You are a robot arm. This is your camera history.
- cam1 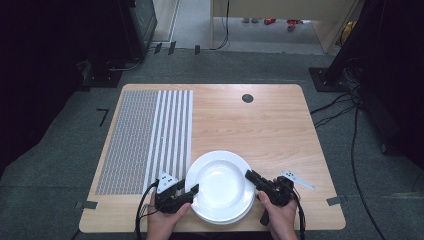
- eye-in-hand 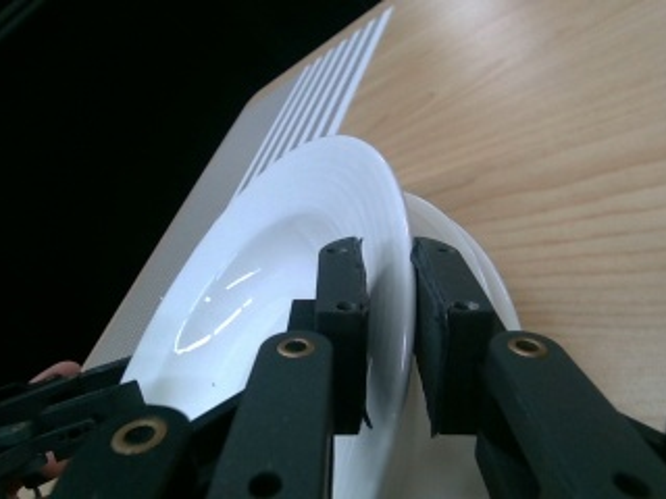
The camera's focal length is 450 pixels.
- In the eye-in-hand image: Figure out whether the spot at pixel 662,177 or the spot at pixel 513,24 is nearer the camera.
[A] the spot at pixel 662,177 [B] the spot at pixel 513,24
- [A]
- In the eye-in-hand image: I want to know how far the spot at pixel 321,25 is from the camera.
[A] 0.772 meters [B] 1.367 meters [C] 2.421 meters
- [B]
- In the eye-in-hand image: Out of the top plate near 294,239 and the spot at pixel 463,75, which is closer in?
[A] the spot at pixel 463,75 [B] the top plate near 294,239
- [B]
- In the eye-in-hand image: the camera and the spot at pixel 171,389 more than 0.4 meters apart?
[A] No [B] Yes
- [A]
